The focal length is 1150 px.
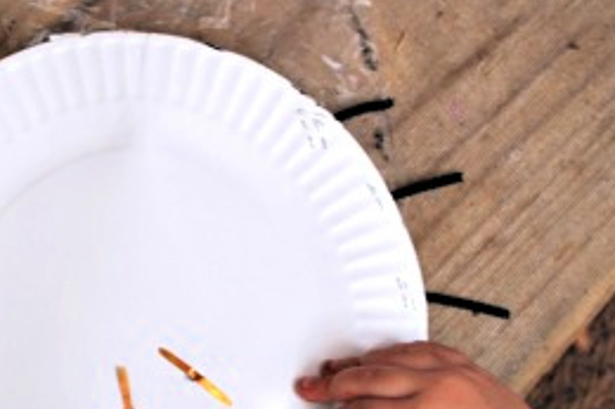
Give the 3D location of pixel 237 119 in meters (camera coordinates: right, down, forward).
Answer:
(-0.04, -0.05, 0.64)

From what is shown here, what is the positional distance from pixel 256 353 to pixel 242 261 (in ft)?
0.17

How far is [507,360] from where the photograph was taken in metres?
0.69

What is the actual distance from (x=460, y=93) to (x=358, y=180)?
0.33 ft

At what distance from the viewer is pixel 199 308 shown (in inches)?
24.7

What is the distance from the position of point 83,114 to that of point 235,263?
4.6 inches

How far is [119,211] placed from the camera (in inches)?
24.6

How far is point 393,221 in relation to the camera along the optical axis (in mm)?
648

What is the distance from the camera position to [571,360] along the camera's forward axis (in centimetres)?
101

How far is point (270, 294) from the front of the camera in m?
0.64

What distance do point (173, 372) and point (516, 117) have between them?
0.26 m

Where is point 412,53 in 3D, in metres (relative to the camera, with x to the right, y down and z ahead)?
(0.06, -0.09, 0.70)

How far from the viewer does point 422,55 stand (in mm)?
702

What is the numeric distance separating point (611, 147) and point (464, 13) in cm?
12

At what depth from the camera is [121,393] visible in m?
0.61

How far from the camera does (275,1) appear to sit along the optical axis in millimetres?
691

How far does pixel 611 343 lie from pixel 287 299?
18.3 inches

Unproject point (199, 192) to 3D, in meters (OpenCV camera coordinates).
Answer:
(-0.06, -0.01, 0.64)
